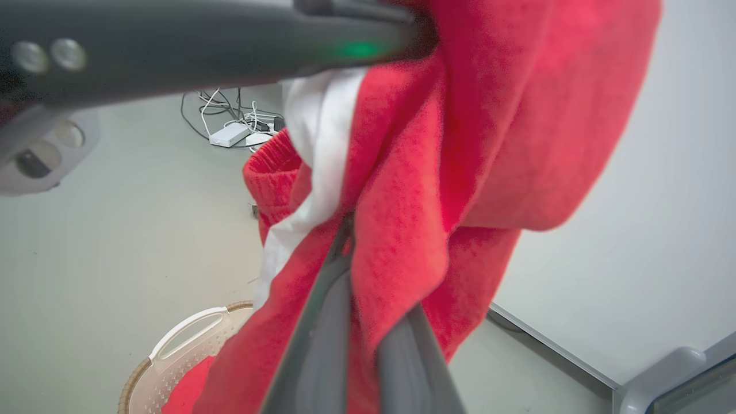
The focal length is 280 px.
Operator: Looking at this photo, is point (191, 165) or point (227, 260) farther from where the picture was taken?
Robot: point (191, 165)
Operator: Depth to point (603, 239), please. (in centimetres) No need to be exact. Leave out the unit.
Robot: 46
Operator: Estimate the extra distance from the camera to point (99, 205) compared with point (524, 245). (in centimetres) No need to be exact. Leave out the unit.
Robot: 24
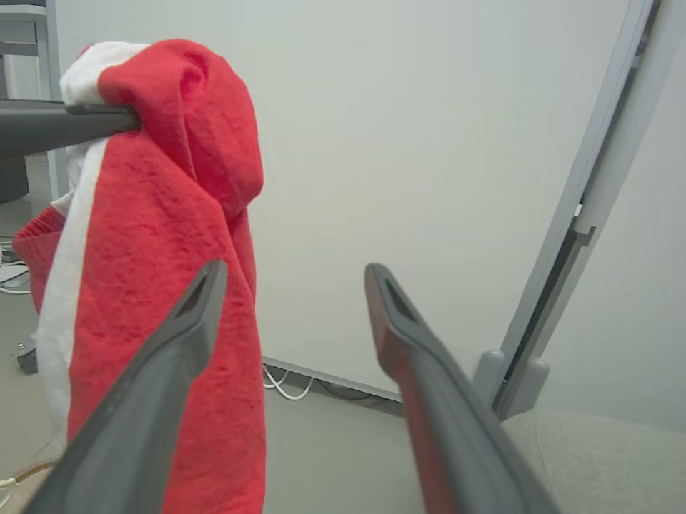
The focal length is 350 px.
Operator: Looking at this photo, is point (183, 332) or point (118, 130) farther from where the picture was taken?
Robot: point (118, 130)
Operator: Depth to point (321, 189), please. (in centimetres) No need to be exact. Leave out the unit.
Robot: 64
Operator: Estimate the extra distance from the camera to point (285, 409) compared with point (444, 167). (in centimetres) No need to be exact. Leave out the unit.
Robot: 17
